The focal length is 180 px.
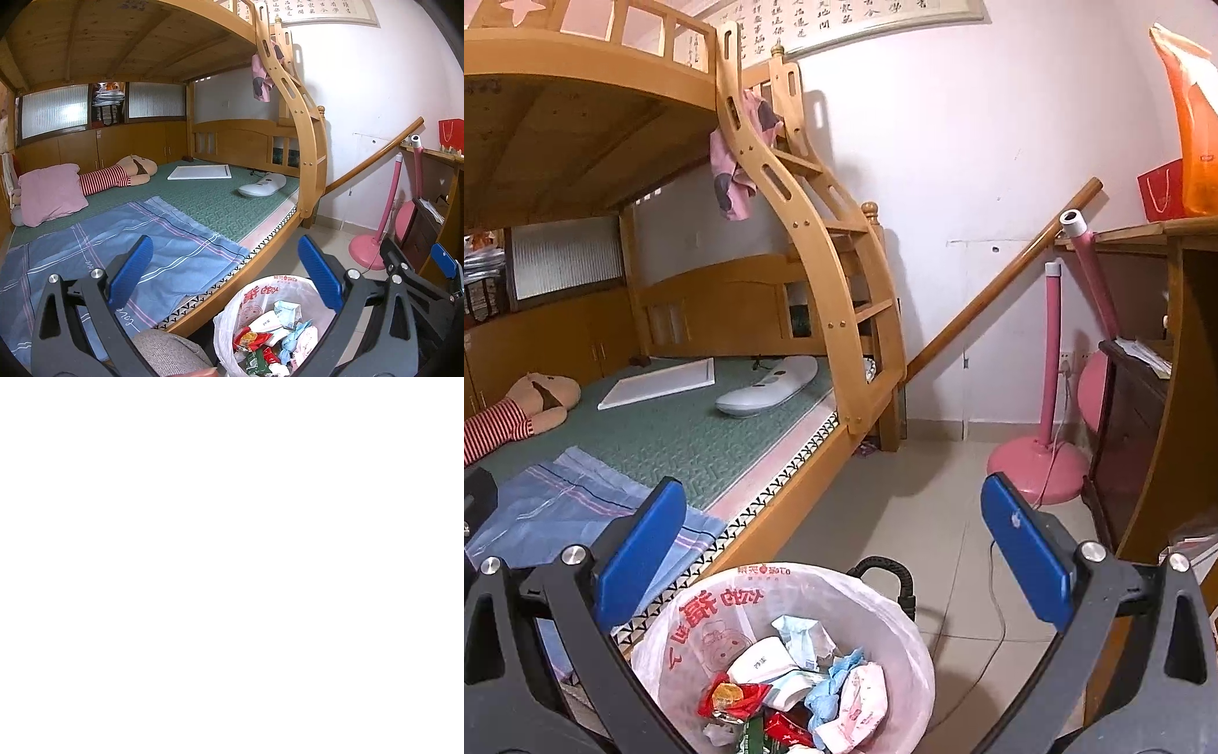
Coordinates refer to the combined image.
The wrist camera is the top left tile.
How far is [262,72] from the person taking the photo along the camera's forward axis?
2.694ft

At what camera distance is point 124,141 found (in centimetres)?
146.3

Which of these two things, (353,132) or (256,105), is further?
(256,105)

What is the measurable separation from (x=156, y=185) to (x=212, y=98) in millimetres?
1160

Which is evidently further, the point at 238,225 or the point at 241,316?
the point at 238,225

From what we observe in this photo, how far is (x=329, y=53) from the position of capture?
921mm

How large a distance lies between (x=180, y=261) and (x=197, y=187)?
2.254 feet

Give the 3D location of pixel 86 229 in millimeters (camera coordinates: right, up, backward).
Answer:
(-633, -194, -616)

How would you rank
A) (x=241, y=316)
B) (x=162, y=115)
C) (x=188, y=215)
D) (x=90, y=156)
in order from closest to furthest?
(x=241, y=316) → (x=188, y=215) → (x=90, y=156) → (x=162, y=115)

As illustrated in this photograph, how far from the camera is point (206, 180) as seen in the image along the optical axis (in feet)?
4.297

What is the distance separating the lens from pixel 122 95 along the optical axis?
148.8 cm

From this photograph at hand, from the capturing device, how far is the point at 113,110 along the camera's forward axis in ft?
4.694

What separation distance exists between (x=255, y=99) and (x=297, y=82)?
545 mm

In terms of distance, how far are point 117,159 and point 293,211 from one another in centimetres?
152.5

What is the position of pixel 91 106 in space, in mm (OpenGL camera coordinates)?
(-1241, 737, -1181)

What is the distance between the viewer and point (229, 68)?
1388mm

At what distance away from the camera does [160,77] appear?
151.3 cm

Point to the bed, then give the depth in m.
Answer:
(203, 200), 0.966 m
